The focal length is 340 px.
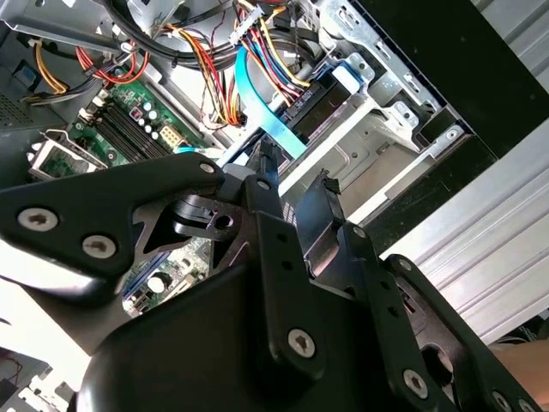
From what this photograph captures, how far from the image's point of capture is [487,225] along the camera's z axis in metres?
0.36

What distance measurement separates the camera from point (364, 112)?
191 millimetres

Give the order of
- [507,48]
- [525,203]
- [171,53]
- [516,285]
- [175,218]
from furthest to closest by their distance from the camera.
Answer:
[516,285] > [525,203] > [171,53] > [507,48] > [175,218]

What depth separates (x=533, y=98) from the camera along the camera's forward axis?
16.2 cm

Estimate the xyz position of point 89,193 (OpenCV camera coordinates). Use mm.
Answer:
(-41, -2, 76)

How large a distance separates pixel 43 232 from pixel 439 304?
0.355ft

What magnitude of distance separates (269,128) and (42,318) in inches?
5.00

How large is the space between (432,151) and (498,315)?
311 millimetres

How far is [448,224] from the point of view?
36.4 centimetres

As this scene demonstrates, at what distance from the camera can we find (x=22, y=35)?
345 millimetres

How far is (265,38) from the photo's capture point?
0.584 ft

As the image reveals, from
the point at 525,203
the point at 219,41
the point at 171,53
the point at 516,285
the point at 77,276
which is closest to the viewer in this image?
the point at 77,276

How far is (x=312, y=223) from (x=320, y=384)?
81 mm

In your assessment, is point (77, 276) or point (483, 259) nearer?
point (77, 276)

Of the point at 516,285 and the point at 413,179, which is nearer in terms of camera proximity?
the point at 413,179

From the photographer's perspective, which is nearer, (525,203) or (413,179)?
(413,179)

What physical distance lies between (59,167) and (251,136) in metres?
0.28

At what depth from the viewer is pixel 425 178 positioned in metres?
0.18

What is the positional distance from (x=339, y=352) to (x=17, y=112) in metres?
0.38

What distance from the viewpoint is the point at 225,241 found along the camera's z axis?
11.6 cm

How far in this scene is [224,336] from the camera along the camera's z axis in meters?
0.07

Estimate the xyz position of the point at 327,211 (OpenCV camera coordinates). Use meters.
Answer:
(0.021, 0.003, 0.135)

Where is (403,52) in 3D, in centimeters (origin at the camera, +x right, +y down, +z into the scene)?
(6.3, -7.3, 16.3)
